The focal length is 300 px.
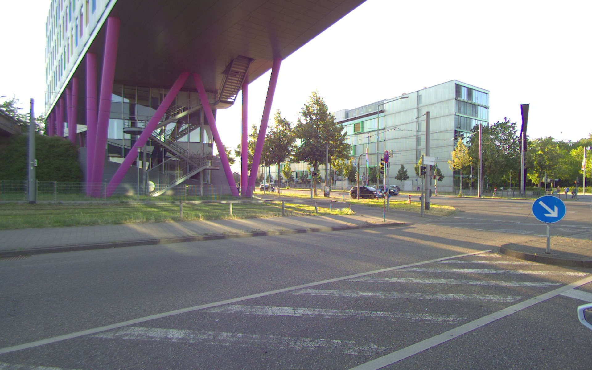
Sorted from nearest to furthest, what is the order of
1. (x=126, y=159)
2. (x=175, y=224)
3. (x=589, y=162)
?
(x=175, y=224) → (x=126, y=159) → (x=589, y=162)

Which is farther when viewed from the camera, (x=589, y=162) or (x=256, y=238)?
(x=589, y=162)

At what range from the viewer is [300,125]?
39808mm

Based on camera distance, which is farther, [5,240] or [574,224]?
[574,224]

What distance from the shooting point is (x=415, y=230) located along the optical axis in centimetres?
1120

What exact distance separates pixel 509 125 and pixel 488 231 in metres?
68.7

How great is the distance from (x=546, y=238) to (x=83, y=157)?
1491 inches

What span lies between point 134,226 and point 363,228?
8160 mm

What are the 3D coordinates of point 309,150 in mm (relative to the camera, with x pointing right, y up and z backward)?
(1437, 4427, -37681)

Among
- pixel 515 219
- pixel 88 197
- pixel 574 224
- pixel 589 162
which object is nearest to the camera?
pixel 574 224

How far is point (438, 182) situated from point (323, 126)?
165ft

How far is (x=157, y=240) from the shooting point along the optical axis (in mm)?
8500

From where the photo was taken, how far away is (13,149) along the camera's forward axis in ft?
94.0

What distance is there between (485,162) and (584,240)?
57.7 metres

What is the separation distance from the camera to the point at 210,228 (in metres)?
10.3

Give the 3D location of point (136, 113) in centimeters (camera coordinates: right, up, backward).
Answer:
(-1786, 780, -3345)

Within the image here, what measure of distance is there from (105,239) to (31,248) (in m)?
1.48

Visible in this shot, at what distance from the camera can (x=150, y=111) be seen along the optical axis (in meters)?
33.9

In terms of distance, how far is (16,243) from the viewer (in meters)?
7.26

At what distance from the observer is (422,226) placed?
12.4m

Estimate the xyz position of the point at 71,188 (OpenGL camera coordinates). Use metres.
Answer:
(-20.93, -0.15, -27.97)

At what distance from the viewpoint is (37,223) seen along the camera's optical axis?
9.74 m

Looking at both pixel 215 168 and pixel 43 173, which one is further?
pixel 215 168
